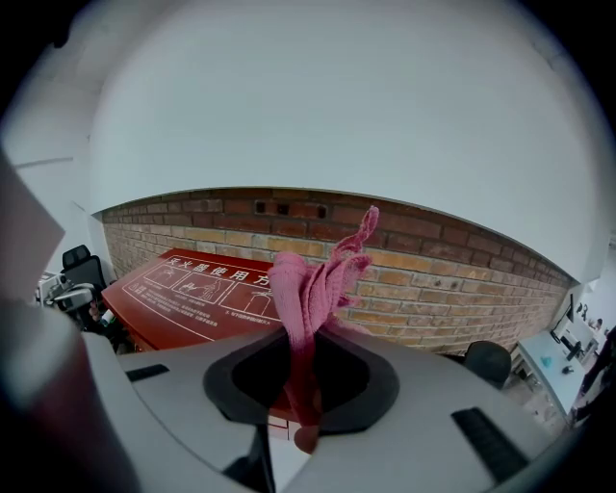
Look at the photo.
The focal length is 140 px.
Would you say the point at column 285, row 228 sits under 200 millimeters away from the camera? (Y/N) N
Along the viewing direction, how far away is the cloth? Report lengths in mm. 96 millimeters
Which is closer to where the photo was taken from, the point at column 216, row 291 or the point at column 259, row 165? the point at column 216, row 291
